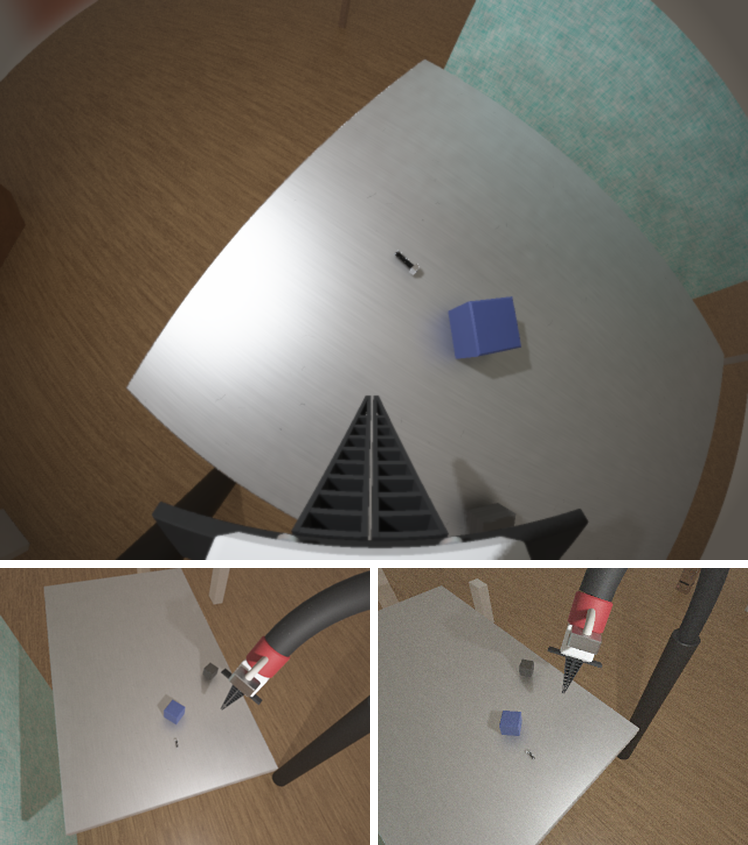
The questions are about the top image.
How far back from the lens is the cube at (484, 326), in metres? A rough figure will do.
0.22
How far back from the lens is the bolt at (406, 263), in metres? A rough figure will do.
0.26
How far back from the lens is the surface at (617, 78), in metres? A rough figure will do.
0.34
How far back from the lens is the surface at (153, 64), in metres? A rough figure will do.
1.25
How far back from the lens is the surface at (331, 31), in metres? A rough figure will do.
1.53
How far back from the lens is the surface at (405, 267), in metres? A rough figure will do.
0.27
